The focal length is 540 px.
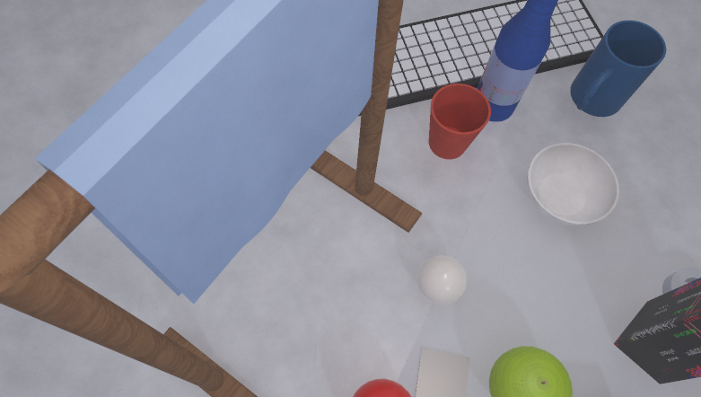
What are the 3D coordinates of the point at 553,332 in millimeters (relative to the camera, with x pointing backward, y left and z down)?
(-644, -240, 159)

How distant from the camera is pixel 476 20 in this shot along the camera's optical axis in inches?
32.13

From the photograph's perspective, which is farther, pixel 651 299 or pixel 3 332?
pixel 651 299

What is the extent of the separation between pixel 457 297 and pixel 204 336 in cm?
29.7

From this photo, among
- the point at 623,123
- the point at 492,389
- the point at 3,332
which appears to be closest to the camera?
the point at 492,389

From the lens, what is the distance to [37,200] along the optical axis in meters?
0.209

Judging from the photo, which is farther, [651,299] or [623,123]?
[623,123]

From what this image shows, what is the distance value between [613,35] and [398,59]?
0.286 meters

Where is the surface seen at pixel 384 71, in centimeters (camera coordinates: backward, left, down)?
(-46.6, -2.9, -10.9)

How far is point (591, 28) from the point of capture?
82.0 centimetres

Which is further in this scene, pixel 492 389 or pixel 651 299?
pixel 651 299

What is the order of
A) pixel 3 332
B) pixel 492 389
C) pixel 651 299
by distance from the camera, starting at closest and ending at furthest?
pixel 492 389
pixel 3 332
pixel 651 299

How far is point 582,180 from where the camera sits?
72.1cm

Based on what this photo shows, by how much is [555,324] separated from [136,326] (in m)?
0.496

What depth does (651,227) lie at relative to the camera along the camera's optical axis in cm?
70.5

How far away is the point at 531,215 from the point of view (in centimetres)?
70.6

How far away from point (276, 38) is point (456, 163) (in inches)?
19.73

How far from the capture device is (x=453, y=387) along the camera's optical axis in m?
0.613

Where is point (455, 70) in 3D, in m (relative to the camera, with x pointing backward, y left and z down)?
(-0.779, -0.150, -0.183)

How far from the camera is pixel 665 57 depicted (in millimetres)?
819

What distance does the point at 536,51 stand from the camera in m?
0.633

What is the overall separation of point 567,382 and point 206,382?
0.365 metres

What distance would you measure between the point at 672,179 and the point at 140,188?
72.2 centimetres
